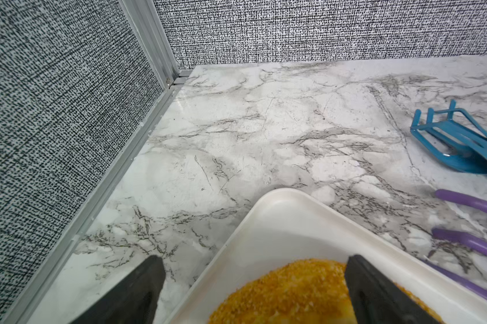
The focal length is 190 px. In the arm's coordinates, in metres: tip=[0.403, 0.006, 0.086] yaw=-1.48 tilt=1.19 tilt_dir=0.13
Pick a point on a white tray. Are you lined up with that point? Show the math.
White tray: pixel (289, 228)
Spot straight below the gripper: (255, 279)
Gap right in the picture: about 0.029 m
Gap up in the picture: about 0.044 m
Picture right, in the arm's axes = (cos(yaw), sin(yaw)) = (cos(-1.48), sin(-1.48)) = (0.091, -0.996)
Picture up, in the arm's axes = (-sin(yaw), cos(yaw)) = (0.996, 0.091)
Move = gap right * picture right + gap up * picture up = 0.029 * (0.091, -0.996) + 0.044 * (0.996, 0.091) = (0.046, -0.025) m
New position = tip + move = (0.403, 0.006) + (0.046, -0.025) = (0.449, -0.019) m
Distance to move = sqrt(0.046^2 + (-0.025)^2) = 0.052 m
Lined up (within 0.02 m)? 0.052 >= 0.02, so no
